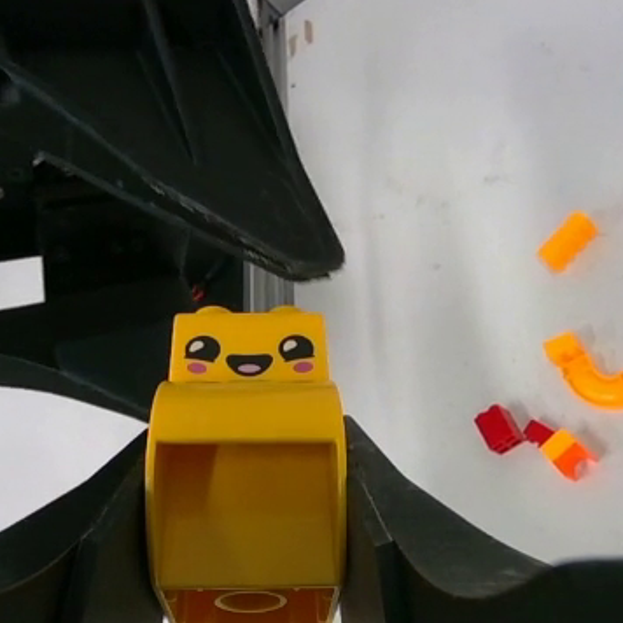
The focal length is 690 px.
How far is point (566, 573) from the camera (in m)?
0.035
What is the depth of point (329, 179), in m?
0.533
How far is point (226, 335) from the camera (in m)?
0.141
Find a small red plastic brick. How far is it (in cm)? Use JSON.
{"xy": [499, 431], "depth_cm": 36.2}
